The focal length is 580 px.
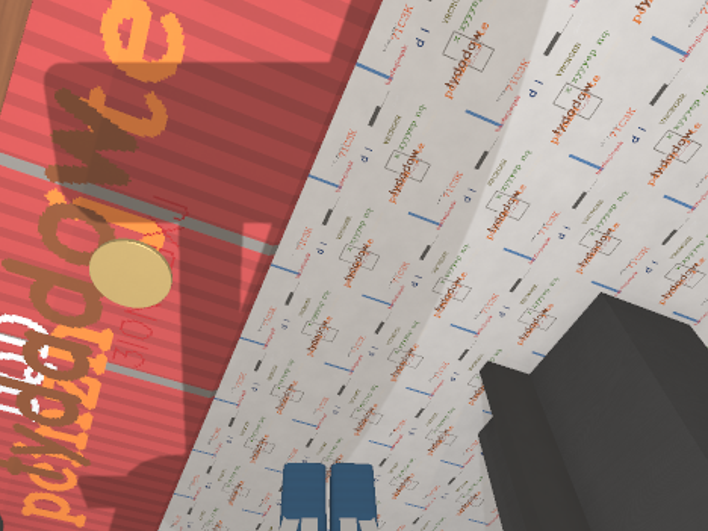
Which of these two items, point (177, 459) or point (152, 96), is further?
point (177, 459)

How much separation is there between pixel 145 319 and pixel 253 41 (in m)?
0.097

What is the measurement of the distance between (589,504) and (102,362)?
120.4cm

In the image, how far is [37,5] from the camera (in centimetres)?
13.8

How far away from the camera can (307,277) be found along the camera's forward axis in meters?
1.314

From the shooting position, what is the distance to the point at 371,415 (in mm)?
1576

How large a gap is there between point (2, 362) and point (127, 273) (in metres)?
0.067

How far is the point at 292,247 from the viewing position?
126.8 centimetres

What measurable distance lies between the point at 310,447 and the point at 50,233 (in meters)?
1.565

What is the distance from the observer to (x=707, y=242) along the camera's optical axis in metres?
1.306

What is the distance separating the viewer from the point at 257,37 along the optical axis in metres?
0.144

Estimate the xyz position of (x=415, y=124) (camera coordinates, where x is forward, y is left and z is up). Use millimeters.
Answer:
(1130, -114, 264)

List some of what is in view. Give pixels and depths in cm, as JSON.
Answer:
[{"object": "coin", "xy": [130, 273], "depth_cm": 17.8}]

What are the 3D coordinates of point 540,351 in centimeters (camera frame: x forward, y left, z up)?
(146.7, -46.1, -21.6)

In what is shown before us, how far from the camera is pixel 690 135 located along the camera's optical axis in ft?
3.831

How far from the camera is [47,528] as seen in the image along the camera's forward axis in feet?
0.845
